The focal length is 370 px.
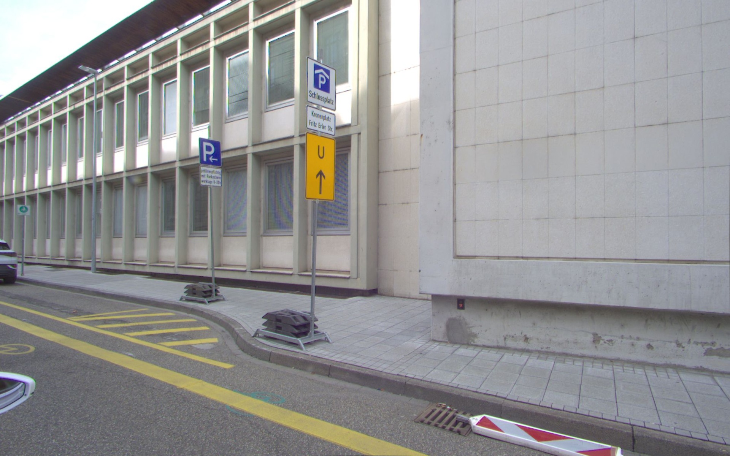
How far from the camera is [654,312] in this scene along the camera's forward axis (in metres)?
4.31

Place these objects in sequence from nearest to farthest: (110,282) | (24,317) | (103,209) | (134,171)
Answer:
(24,317) → (110,282) → (134,171) → (103,209)

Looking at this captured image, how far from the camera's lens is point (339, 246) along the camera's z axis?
32.8 feet

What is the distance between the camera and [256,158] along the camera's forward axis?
11.6 metres

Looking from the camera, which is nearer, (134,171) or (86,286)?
(86,286)

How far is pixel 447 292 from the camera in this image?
17.3ft

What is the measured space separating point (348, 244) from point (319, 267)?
1146mm

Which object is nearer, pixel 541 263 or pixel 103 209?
pixel 541 263

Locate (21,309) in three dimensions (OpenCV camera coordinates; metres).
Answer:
(-7.53, 1.58, 8.18)

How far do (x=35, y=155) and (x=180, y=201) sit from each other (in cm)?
1600

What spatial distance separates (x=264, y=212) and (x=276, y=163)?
1.49 meters

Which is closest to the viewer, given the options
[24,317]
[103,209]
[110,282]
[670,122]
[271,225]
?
[670,122]

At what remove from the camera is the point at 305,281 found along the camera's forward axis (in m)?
10.2

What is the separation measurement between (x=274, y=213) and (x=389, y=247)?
14.3ft

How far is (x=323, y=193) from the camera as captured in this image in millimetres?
5356

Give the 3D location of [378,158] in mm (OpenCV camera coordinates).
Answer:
(318, -1868, 9506)

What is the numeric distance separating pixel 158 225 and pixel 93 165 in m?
6.51

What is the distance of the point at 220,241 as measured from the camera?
12678mm

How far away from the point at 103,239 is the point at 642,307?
19.4 metres

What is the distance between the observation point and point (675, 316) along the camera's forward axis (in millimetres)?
4222

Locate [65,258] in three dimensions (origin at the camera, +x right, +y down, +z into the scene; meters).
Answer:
(-15.24, 1.15, 18.99)

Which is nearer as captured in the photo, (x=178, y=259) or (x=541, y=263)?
(x=541, y=263)

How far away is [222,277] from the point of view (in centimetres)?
1212
